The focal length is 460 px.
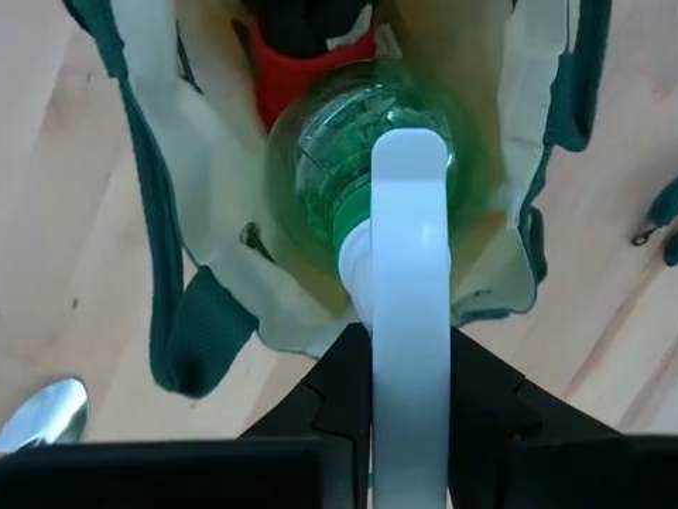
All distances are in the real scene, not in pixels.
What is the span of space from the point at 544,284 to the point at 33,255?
320 mm

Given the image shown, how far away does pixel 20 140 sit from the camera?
0.27m

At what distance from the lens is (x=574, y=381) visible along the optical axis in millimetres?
304

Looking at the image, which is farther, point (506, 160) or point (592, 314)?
point (592, 314)

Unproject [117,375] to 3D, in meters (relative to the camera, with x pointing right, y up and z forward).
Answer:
(-0.145, -0.079, 0.301)

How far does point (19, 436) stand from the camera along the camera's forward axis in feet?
1.00

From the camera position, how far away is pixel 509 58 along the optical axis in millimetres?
140

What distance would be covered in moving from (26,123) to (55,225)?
60mm

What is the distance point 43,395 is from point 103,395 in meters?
0.04

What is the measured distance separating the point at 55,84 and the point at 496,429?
297mm

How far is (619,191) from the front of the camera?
27.6cm

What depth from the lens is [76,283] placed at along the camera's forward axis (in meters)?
0.29

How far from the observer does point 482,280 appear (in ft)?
0.47

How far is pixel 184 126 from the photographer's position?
0.486 ft

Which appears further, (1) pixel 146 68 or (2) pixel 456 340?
(1) pixel 146 68

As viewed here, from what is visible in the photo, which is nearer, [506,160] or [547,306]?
[506,160]

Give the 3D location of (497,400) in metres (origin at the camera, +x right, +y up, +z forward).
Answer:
(0.023, -0.021, 0.066)
